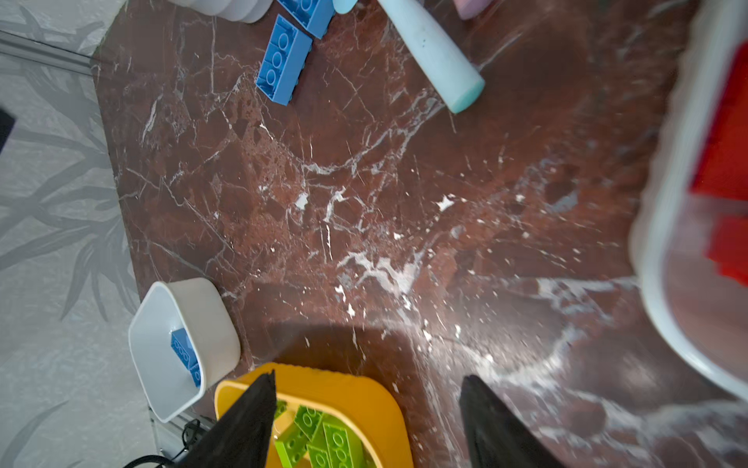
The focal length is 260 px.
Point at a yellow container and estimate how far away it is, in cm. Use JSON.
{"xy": [354, 398], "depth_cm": 23.5}
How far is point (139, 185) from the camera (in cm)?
51.0
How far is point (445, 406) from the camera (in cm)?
23.6
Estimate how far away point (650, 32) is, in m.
0.14
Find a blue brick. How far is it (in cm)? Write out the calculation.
Position in the image: (289, 46)
Opposite edges: (265, 54), (303, 67)
Apparent size = √((303 − 265)² + (67 − 54)²) = 40 px
True size ≈ 4.1 cm
Depth = focal length × true size / apparent size = 260 × 4.1 / 40 = 26.6 cm
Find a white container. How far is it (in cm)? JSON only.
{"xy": [183, 304], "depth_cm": 35.2}
